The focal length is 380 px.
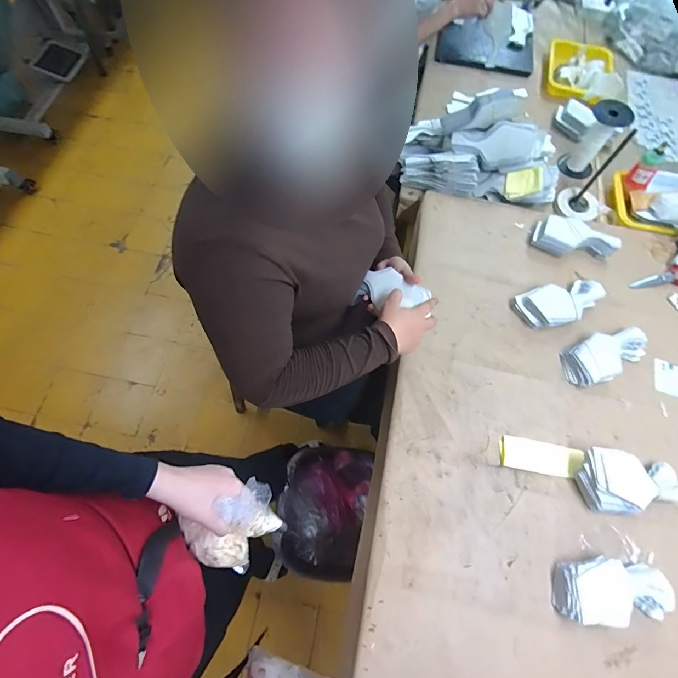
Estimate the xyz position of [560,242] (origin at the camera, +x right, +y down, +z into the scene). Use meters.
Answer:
(0.506, -0.219, 0.880)

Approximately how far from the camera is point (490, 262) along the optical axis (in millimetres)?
888

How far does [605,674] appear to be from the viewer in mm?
598

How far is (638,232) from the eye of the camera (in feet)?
3.14

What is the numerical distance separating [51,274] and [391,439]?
1588 mm

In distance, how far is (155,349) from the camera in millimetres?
1473

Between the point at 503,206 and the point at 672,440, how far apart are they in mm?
617

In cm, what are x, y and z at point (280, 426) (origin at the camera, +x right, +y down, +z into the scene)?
(-22.4, 33.5, 144.3)

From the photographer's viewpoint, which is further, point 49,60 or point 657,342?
point 49,60

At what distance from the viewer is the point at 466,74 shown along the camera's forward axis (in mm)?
1158

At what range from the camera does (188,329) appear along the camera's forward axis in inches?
59.46

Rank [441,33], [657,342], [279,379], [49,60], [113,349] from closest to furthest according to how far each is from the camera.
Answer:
[279,379], [657,342], [441,33], [113,349], [49,60]

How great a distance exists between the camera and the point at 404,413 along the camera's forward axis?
2.431 feet

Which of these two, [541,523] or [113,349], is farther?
[113,349]

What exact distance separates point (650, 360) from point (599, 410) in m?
0.17

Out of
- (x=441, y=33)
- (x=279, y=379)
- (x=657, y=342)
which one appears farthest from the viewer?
(x=441, y=33)

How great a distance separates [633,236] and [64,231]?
79.38 inches

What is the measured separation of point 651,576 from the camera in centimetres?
63.0

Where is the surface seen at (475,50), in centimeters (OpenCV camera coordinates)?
(41.2, -87.2, 117.1)

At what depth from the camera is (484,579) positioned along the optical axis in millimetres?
636

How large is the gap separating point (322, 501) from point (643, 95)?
59.84 inches

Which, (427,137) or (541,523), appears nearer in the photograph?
(541,523)

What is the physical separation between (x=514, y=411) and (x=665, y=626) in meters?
0.39
